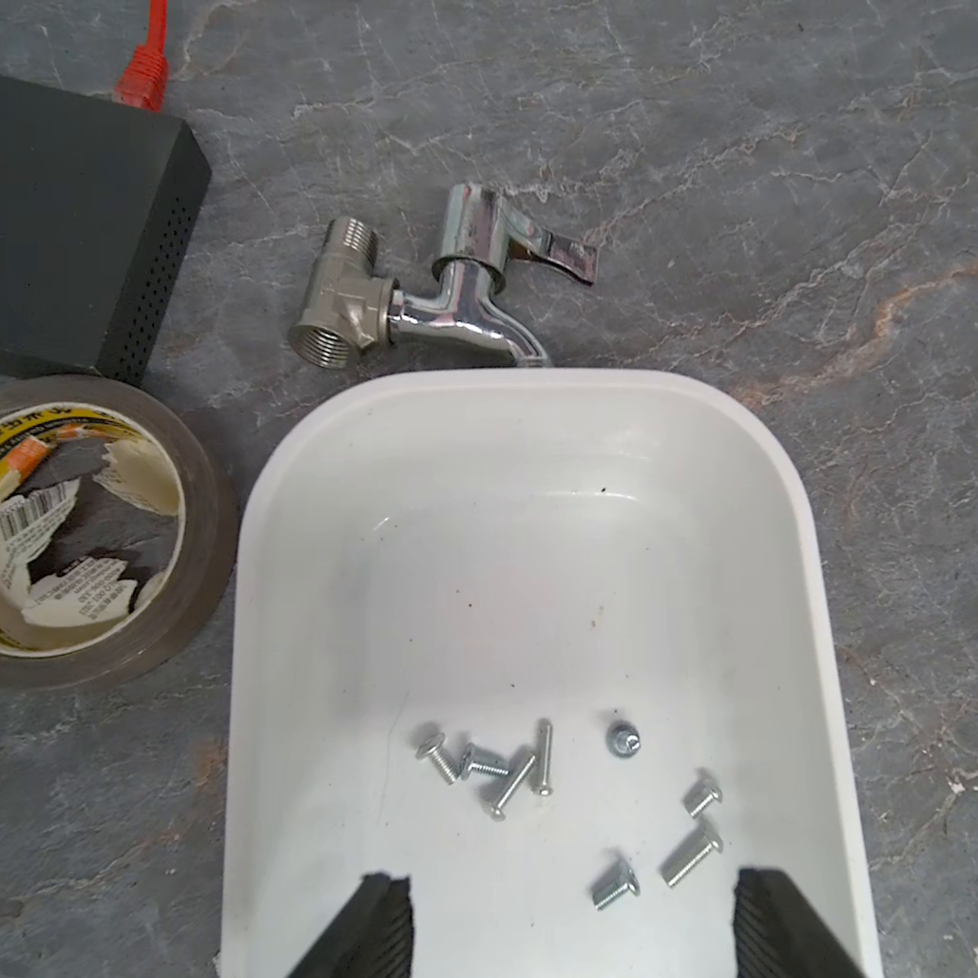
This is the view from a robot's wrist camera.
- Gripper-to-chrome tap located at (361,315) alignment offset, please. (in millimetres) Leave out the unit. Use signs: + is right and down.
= [-74, -55]
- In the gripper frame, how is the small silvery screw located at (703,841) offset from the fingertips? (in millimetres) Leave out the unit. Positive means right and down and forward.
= [+49, +96, +94]
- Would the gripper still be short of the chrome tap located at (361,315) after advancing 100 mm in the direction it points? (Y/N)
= Y
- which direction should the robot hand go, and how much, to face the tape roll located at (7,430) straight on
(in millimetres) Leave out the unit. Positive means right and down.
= [-189, -25]
